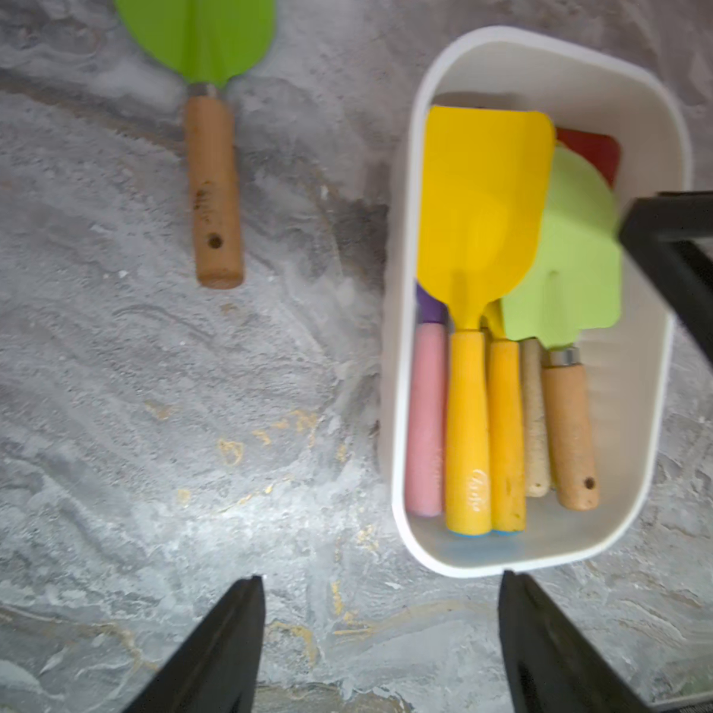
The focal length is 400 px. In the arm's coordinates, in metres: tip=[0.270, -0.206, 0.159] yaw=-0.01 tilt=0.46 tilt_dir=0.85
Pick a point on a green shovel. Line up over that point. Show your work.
Green shovel: pixel (211, 185)
Going straight down, the gripper lands at: (304, 424)
Error right in the image ≈ -0.042 m
Error up in the image ≈ 0.114 m
Image right, in the arm's axes = (cos(yaw), sin(yaw)) = (cos(-0.01), sin(-0.01)) = (1.000, -0.010)
Image up, in the arm's axes = (-sin(yaw), cos(yaw)) = (0.010, 1.000)
Move = error right × image right + error up × image up = -0.042 × (1.000, -0.010) + 0.114 × (0.010, 1.000) = (-0.041, 0.114) m
Target = tip + move = (0.270, -0.206) + (-0.041, 0.114) = (0.229, -0.092) m
Distance to move = √((-0.041)² + 0.114²) = 0.121 m
Lined up to begin with (within 0.02 m)? 0.121 ≥ 0.02, so no
